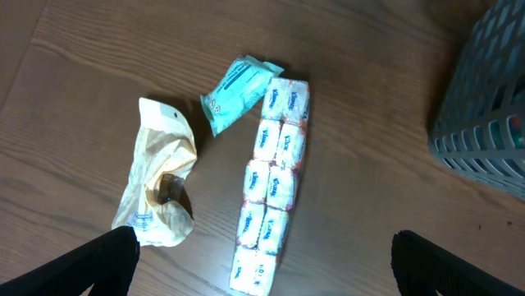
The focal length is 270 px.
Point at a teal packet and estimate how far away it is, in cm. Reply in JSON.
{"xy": [239, 91], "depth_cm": 37.0}
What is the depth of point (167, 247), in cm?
40.6
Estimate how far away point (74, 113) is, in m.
0.442
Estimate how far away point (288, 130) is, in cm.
33.2
